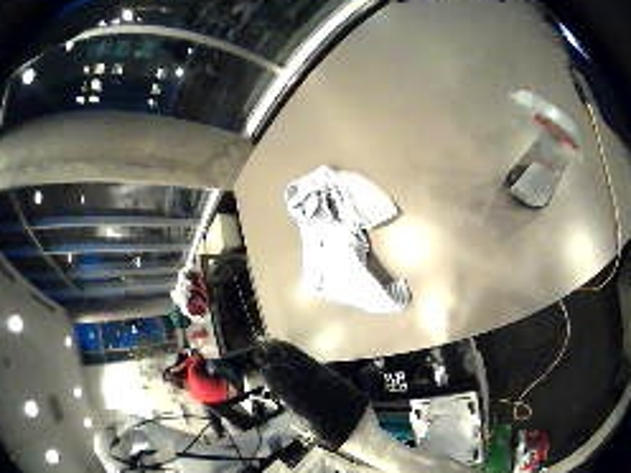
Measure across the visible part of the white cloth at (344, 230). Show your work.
True span ≈ 33.6 cm
Edges: (337, 172), (355, 305)
Apparent span = √((355 - 337)² + (305 - 172)²) = 134 px
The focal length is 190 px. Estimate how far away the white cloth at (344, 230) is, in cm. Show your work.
Distance = focal length × true span / apparent span = 190 × 33.6 / 134 = 47.6 cm
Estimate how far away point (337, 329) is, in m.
0.529
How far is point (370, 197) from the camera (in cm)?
42.9
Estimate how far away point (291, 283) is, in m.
0.668
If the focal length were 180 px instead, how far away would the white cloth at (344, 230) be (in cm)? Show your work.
Distance = focal length × true span / apparent span = 180 × 33.6 / 134 = 45.1 cm
